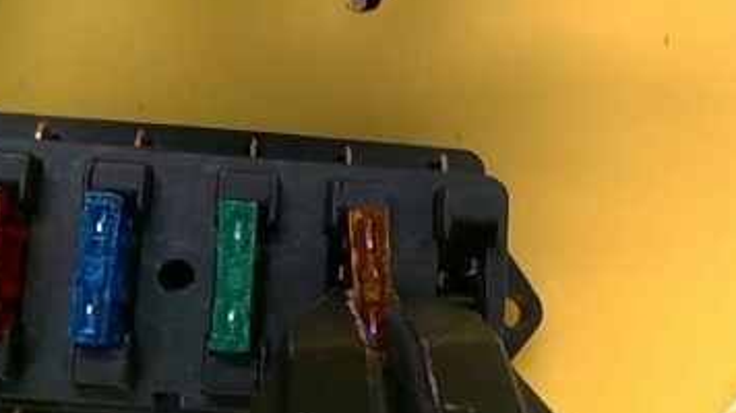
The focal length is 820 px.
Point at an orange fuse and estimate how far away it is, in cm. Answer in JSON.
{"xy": [364, 244], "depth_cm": 10.6}
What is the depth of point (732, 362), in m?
0.133
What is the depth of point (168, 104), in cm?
13.2
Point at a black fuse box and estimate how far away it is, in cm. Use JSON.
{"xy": [176, 279], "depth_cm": 10.8}
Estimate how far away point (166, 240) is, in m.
0.106
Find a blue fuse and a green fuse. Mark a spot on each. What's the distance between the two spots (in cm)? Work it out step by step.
Blue fuse: pixel (98, 267), depth ≈ 10.0 cm
Green fuse: pixel (234, 275), depth ≈ 10.2 cm
Difference in the image plane ≈ 1.7 cm
Depth difference = 10.2 - 10.0 = 0.2 cm
Total distance = √(difference in the image plane² + depth difference²) = √(1.7² + 0.2²) = 1.7 cm
